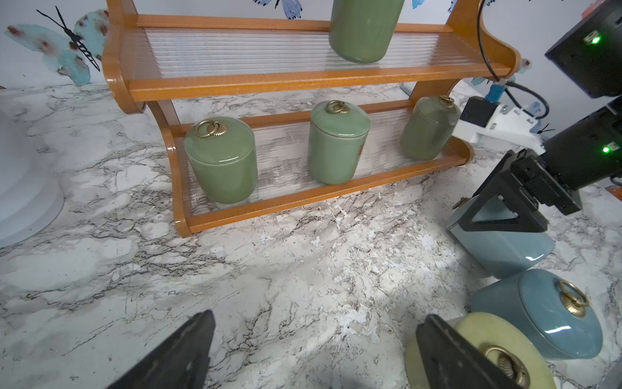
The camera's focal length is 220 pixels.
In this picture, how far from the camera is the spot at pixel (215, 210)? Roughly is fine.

Around 0.30 metres

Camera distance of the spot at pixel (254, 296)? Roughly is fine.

Around 0.25 metres

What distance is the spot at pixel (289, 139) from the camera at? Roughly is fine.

Around 0.39 metres

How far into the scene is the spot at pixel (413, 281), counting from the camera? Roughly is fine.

Around 0.29 metres

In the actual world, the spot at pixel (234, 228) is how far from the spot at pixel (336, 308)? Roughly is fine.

Around 0.16 metres

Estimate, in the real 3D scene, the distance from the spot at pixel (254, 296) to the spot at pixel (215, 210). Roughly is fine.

Around 0.12 metres

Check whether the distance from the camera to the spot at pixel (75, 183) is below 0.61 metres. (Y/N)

Y

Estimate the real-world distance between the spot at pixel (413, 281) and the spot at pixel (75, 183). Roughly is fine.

Around 0.47 metres

